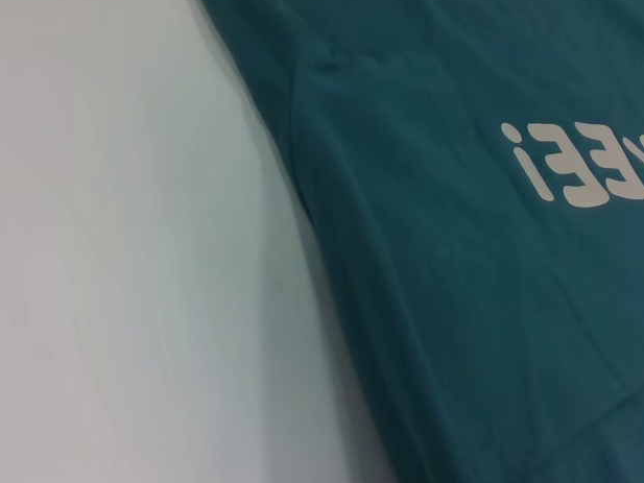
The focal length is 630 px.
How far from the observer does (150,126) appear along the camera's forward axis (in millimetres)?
232

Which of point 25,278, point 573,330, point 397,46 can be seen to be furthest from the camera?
point 397,46

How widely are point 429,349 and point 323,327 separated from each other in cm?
3.8

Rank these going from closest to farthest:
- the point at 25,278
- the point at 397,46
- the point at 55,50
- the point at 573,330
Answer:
the point at 25,278, the point at 55,50, the point at 573,330, the point at 397,46

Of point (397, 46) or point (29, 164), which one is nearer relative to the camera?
point (29, 164)

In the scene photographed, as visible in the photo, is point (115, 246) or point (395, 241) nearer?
point (115, 246)

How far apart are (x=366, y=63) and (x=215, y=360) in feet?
0.560

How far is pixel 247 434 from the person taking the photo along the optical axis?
188mm

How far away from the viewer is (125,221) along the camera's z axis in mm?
207

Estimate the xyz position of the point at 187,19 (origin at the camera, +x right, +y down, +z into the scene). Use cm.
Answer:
(-5.7, -9.4, 27.1)

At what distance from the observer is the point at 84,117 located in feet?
0.725

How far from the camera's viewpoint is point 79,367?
177 mm

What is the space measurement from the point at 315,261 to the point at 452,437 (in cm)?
7.7

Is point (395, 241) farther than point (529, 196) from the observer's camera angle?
No

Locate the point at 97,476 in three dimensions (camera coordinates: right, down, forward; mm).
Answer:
(-58, 61, 164)

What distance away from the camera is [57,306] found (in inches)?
7.19

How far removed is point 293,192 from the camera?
247mm

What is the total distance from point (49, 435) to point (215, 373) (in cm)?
4.8

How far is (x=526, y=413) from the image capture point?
228 millimetres

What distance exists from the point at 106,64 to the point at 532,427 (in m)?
0.203

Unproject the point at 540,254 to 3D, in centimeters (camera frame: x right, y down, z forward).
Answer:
(9.6, 0.6, 28.4)

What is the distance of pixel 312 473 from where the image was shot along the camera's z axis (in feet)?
0.624

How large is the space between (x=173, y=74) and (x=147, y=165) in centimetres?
4.8
